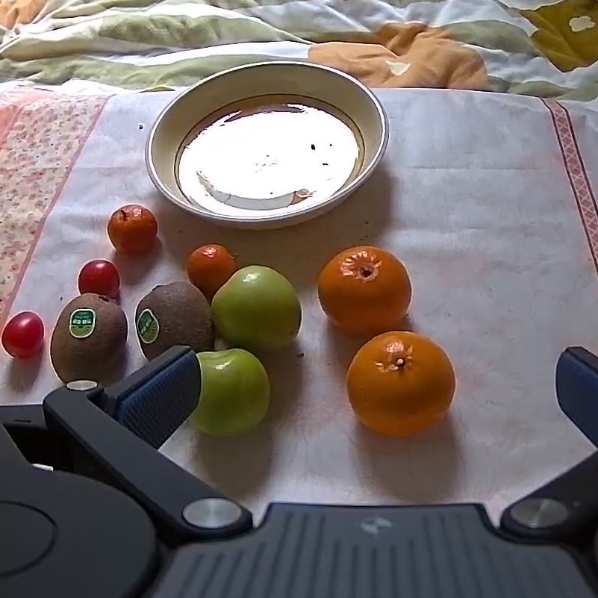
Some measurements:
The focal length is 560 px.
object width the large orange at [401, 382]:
6.1 cm
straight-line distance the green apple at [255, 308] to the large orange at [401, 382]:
10.0 cm
